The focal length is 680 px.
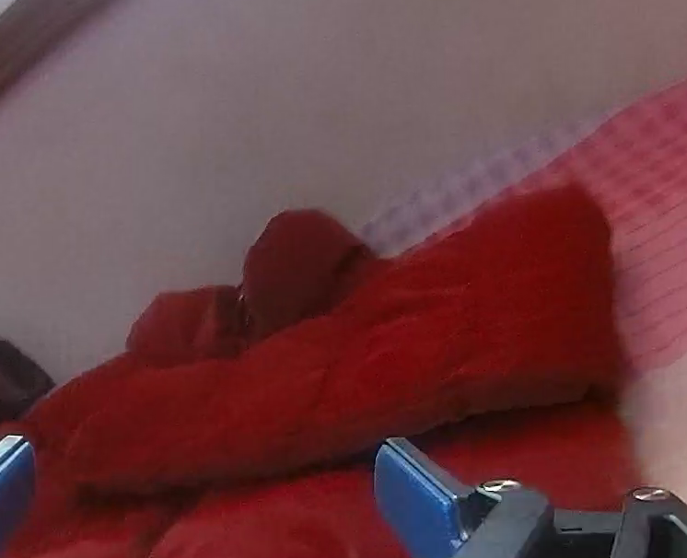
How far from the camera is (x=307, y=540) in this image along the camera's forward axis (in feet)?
0.91

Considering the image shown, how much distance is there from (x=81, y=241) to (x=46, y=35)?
21.9cm

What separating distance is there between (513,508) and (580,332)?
22.2 cm

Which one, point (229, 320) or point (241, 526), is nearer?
point (241, 526)

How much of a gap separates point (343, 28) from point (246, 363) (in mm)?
295

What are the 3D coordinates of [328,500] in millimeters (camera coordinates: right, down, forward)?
(-4, 97, 293)

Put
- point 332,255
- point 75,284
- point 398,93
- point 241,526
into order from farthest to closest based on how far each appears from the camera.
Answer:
1. point 75,284
2. point 398,93
3. point 332,255
4. point 241,526

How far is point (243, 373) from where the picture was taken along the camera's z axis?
43.1 centimetres

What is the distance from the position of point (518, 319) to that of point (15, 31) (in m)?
0.55

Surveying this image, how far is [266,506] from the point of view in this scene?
31.0 cm

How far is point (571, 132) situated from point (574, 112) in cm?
1.7

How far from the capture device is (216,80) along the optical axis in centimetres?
58.4

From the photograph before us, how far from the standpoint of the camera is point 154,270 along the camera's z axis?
679 mm

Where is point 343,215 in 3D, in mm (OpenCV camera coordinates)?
(1, -58, 624)

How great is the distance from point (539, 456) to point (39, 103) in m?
0.58

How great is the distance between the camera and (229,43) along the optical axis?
0.57 m

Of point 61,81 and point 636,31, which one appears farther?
point 61,81

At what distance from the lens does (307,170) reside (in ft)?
2.01

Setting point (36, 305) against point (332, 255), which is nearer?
point (332, 255)

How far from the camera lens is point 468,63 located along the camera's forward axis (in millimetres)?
550

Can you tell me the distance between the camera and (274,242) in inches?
19.42

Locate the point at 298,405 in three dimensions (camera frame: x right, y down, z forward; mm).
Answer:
(-23, 69, 370)

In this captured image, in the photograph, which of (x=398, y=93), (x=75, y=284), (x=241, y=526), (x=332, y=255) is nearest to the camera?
(x=241, y=526)
